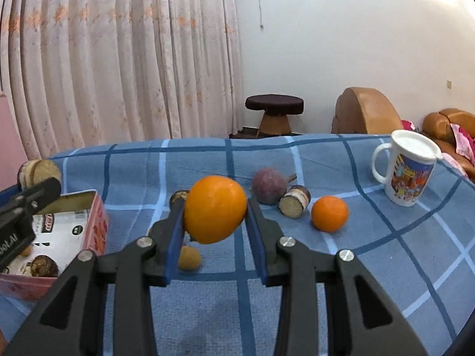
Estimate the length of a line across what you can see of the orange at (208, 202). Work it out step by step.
Physical size ≈ 3.5 cm
Opposite edges: (196, 181), (229, 235)
Apparent size = √((229 - 196)² + (235 - 181)²) = 63 px
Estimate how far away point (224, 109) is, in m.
2.196
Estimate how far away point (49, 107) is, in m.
0.726
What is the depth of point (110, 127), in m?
1.104
